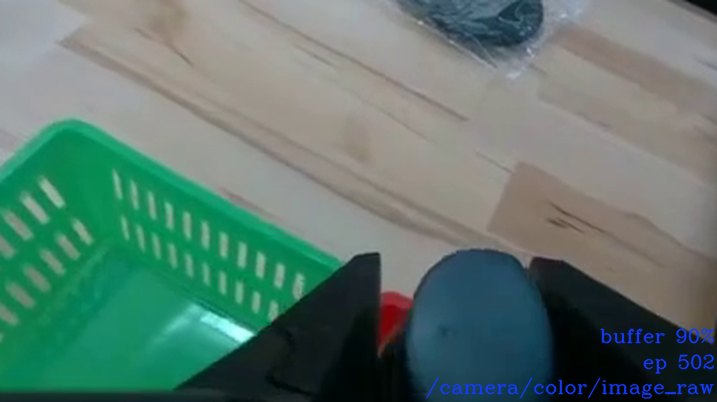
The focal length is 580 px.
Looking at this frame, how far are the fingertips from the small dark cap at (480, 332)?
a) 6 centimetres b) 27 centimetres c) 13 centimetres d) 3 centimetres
d) 3 centimetres
